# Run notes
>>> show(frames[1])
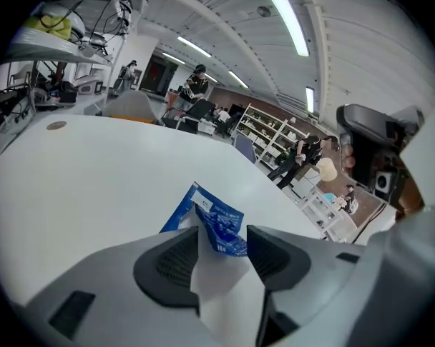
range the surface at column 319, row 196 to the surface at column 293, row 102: 12.6 ft
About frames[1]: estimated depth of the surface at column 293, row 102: 10.1 ft
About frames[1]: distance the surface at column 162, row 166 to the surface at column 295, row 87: 14.0 ft
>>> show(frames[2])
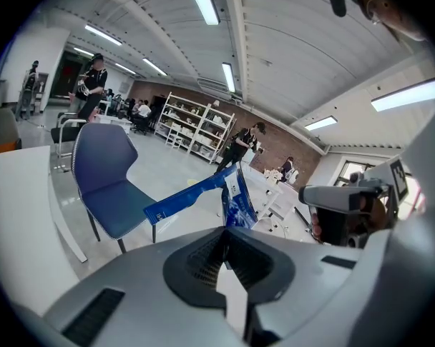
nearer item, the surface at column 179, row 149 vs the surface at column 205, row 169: The surface at column 205, row 169
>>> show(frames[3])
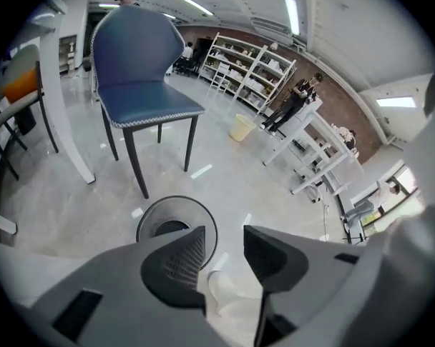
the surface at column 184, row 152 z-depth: 2.7 ft
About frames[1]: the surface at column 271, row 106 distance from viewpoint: 13.4 ft
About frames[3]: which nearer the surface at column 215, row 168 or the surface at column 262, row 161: The surface at column 215, row 168
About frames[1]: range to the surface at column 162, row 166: 0.7 ft
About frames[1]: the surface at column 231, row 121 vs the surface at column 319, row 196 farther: The surface at column 231, row 121
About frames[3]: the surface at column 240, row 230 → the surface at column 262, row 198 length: 1.2 ft
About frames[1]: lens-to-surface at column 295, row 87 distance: 7.7 ft
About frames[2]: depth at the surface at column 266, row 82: 7.0 ft
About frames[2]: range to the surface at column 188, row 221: 3.9 ft
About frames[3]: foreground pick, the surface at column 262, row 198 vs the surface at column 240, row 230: The surface at column 240, row 230
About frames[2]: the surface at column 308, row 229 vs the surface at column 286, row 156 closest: The surface at column 308, row 229
